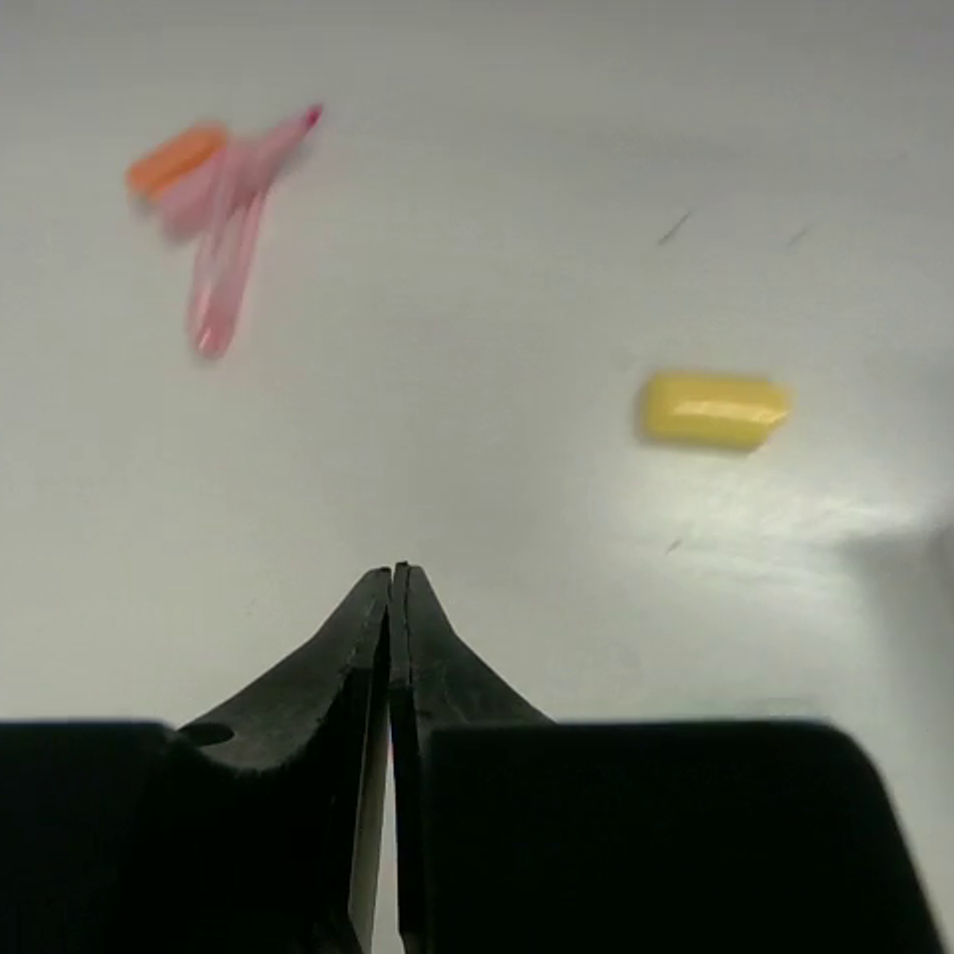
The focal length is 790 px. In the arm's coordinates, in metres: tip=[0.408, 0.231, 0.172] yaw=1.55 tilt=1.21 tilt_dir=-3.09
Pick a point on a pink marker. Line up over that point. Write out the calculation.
Pink marker: pixel (215, 203)
Going straight down, the gripper lands at: (484, 659)
Offset right in the image ≈ -0.110 m
Offset up in the image ≈ 0.198 m
Image right, in the arm's axes = (cos(yaw), sin(yaw)) = (cos(1.55), sin(1.55)) = (0.021, 1.000)
Image up, in the arm's axes = (-sin(yaw), cos(yaw)) = (-1.000, 0.021)
Move = offset right × image right + offset up × image up = -0.110 × (0.021, 1.000) + 0.198 × (-1.000, 0.021) = (-0.200, -0.106) m
New position = tip + move = (0.408, 0.231) + (-0.200, -0.106) = (0.208, 0.125) m
Distance to move = √((-0.200)² + (-0.106)²) = 0.226 m
Lined up before the move (within 0.02 m)? 0.226 ≥ 0.02, so no
